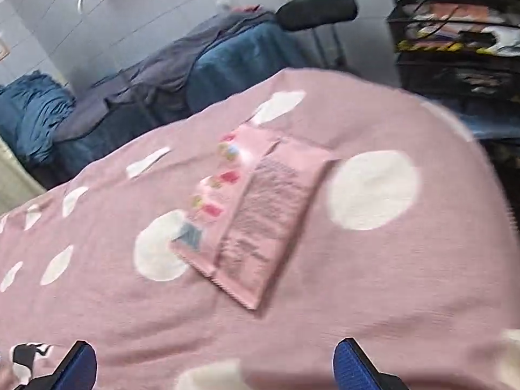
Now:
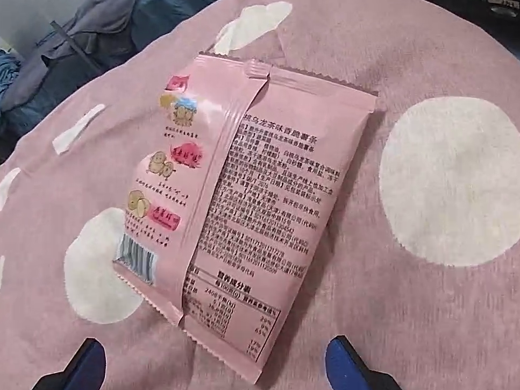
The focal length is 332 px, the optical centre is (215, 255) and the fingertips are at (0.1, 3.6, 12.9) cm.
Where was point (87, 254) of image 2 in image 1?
[153, 238]
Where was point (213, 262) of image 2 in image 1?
[237, 234]
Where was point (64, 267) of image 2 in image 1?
[134, 246]
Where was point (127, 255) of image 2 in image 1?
[185, 234]
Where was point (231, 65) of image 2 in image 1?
[259, 132]
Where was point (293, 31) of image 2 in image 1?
[302, 112]
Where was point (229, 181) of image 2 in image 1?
[250, 191]
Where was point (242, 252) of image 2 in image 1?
[253, 228]
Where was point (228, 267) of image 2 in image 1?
[244, 236]
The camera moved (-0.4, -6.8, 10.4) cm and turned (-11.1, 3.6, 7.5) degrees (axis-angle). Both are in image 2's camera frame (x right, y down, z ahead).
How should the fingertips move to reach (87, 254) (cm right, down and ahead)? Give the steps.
Same point in image 1: (153, 238)
Lens distortion: small
With the camera's turn undone = (153, 238) rotated by (11.1, -3.6, -7.5) degrees = (123, 182)
Disparity in y = 182 - 254 = -72 px
Pixels from centre = 182 - 255 = -73 px
Depth = (focal length * move down - pixels from centre * move ahead) / disparity = (332 * (-6.8) - (-73) * 10.4) / (-72) = (-2257.6 - (-759.2)) / (-72) = -1498.4 / (-72) = 20.8 cm
Right of the camera ~ -8.4 cm
Down from the camera ~ -0.1 cm
From the fingertips = (right, down, depth) - fingertips = (-8.4, -0.1, 20.8) - (0.1, 3.6, 12.9) = (-8.5, -3.7, 7.9) cm
Between the fingers? no
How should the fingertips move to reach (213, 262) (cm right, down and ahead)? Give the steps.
Same point in image 1: (237, 234)
Lens distortion: small
With the camera's turn undone = (237, 234) rotated by (11.1, -3.6, -7.5) degrees = (209, 167)
Disparity in y = 167 - 262 = -95 px
Pixels from centre = 167 - 255 = -88 px
Depth = (focal length * move down - pixels from centre * move ahead) / disparity = (332 * (-6.8) - (-88) * 10.4) / (-95) = (-2257.6 - (-915.2)) / (-95) = -1342.4 / (-95) = 14.1 cm
Right of the camera = (x - centre x) * depth / focal length = (213 - 215) * 14.1 / 332 = -0.1 cm
Down from the camera = (y - centre y) * depth / focal length = (262 - 255) * 14.1 / 332 = 0.3 cm
From the fingertips = (right, down, depth) - fingertips = (-0.1, 0.3, 14.1) - (0.1, 3.6, 12.9) = (-0.2, -3.3, 1.2) cm
Between the fingers? no
